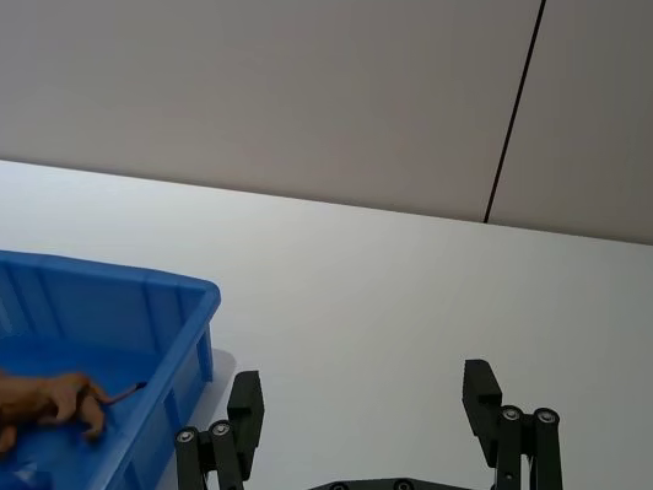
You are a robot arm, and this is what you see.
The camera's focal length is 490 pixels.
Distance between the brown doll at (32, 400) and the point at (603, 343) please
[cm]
~42.2 cm.
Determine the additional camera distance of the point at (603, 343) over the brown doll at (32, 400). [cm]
~9.9 cm.
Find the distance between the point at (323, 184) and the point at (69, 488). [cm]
~39.2 cm.
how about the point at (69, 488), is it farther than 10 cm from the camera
Yes.
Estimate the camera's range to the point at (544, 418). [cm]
~14.4 cm.
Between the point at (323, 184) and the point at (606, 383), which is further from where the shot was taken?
The point at (323, 184).
